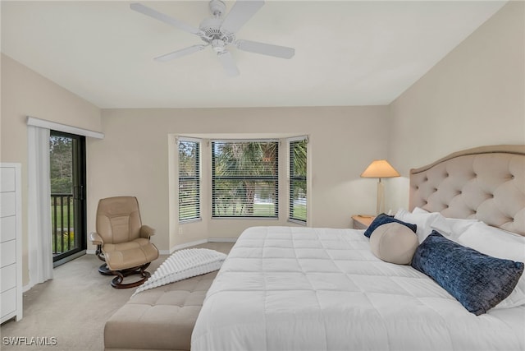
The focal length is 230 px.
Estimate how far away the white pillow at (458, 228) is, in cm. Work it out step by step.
Opposite edges: (436, 216), (480, 222)
Actual size ≈ 33.5 cm
Size in pixels = sqrt((480 - 436)^2 + (222 - 216)^2) = 44 px
Distance from the camera = focal length * actual size / size in pixels = 230 * 33.5 / 44 = 175.1 cm
